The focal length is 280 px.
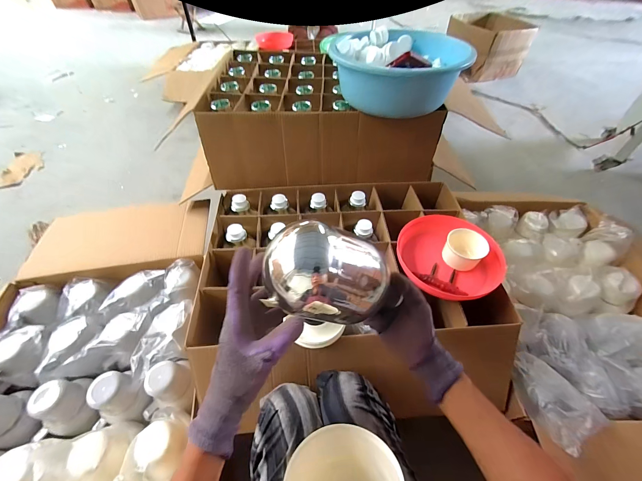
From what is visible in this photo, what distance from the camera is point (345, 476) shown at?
361 mm

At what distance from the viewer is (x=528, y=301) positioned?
2.633 feet

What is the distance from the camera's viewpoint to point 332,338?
21.12 inches

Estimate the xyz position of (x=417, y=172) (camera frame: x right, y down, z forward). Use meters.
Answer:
(0.298, -0.209, 0.845)

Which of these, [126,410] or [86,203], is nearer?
[126,410]

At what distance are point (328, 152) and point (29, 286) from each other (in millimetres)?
926

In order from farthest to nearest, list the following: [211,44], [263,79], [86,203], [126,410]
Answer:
1. [211,44]
2. [86,203]
3. [263,79]
4. [126,410]

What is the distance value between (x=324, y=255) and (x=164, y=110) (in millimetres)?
2116

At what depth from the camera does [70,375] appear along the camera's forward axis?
2.314ft

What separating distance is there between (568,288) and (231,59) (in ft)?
4.37

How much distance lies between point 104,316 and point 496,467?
94.0cm

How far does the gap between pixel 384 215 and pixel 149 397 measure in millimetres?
766

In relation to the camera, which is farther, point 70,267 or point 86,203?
point 86,203

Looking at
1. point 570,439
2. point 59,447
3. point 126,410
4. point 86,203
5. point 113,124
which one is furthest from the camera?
point 113,124

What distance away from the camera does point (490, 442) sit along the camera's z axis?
0.31 m

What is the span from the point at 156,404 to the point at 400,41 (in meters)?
1.15

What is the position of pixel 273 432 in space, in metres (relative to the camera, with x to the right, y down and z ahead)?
(-0.070, 0.281, 0.404)

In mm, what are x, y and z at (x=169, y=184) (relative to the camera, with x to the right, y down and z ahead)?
(-866, -318, 1578)

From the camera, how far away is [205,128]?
756 mm

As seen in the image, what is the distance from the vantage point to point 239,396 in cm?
26.6

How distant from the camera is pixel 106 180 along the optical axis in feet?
5.01

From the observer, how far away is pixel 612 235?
33.21 inches

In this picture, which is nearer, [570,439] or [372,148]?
[570,439]
